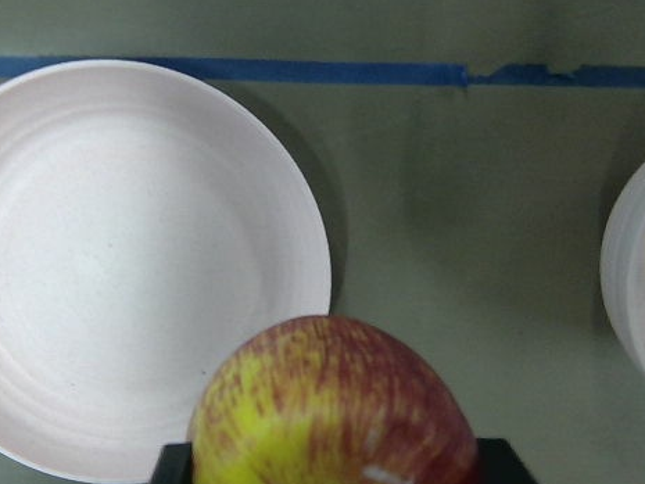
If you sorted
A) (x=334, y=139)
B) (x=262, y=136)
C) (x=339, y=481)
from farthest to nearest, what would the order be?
(x=334, y=139) > (x=262, y=136) > (x=339, y=481)

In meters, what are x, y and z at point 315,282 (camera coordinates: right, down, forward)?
(-0.003, 0.019, 0.305)

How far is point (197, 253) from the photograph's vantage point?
31.2 cm

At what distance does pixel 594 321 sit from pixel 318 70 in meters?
0.19

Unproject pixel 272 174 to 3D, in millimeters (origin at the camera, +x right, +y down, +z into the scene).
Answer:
(-23, -32, 298)

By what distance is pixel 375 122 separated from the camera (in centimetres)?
31.1

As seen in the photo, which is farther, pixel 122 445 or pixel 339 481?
pixel 122 445

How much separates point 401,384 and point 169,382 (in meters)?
0.21

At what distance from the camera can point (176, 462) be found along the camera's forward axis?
142 mm

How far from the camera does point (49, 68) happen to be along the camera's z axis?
0.900 ft

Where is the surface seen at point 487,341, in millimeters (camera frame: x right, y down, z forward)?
(85, 51, 336)

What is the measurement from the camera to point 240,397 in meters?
0.14

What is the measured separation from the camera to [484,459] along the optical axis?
0.474 ft

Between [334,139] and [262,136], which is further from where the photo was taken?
[334,139]

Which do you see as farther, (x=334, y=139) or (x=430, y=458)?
(x=334, y=139)

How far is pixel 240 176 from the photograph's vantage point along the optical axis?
304 millimetres

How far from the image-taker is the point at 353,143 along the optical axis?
31.2cm

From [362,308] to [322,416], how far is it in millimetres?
194

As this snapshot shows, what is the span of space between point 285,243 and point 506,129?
12.1cm

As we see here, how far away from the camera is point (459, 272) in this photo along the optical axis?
328mm

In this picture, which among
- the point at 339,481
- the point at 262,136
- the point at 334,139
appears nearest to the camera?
the point at 339,481

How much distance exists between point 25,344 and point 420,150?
0.22 meters

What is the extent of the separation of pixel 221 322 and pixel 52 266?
0.286 ft
